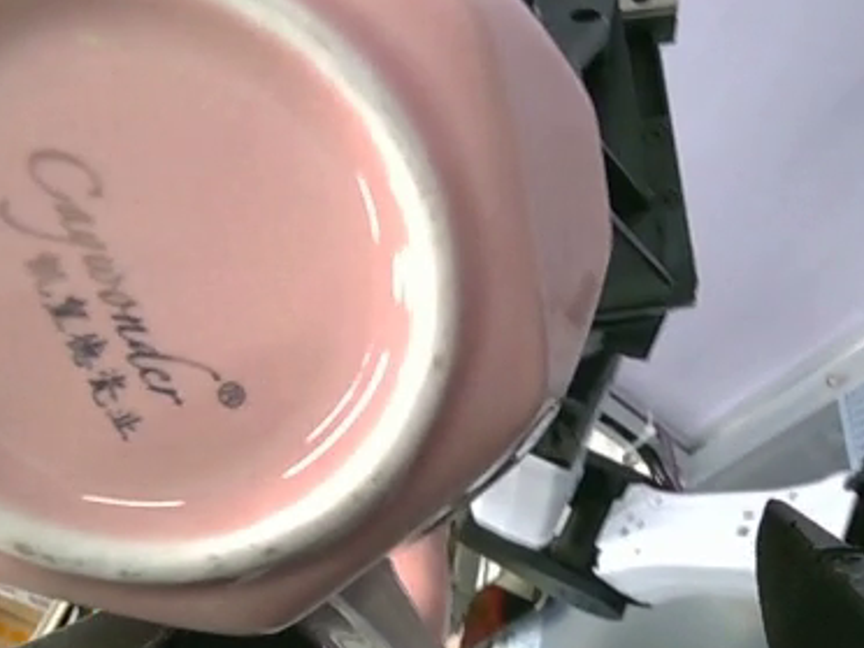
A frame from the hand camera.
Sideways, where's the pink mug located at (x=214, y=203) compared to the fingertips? The lateral shift required before the jaws line up with the pink mug located at (x=214, y=203) is 0.023 m left.
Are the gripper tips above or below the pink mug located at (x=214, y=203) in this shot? The gripper tips appear below the pink mug located at (x=214, y=203) in the shot.
